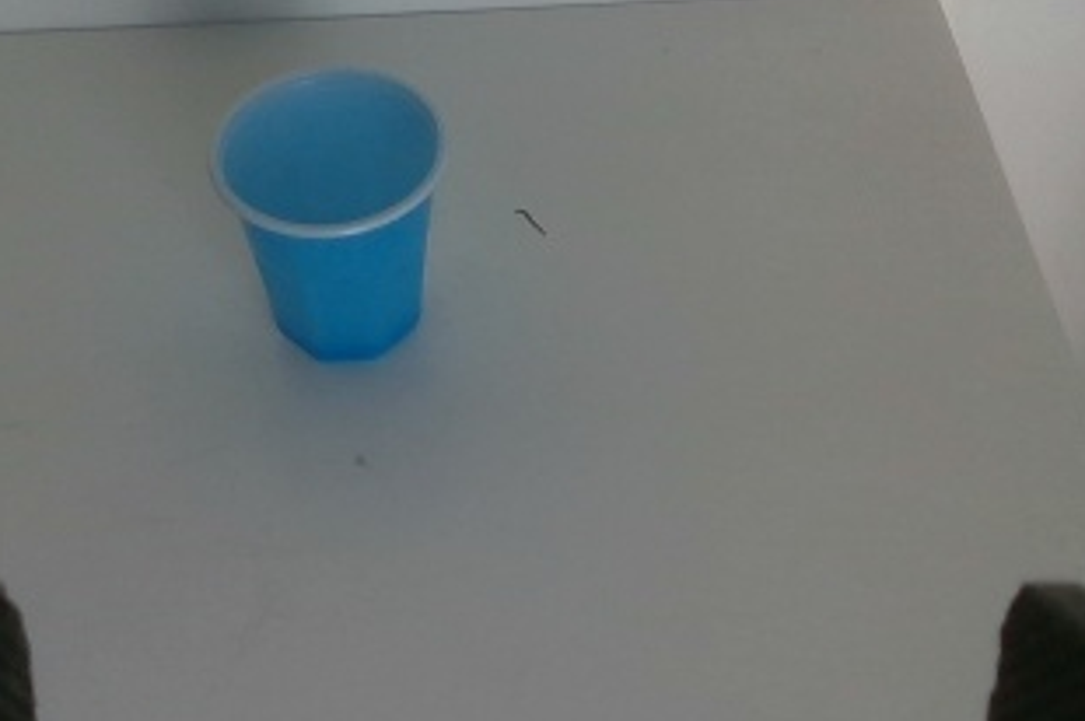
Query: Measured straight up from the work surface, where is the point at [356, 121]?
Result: It's 6.7 centimeters up.
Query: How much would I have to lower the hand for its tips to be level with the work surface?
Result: The drop is 29.5 centimeters.
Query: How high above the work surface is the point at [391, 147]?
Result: Its height is 6.3 centimeters.
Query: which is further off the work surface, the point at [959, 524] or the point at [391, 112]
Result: The point at [391, 112] is higher.
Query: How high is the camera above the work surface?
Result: The camera is at 40.4 centimeters.
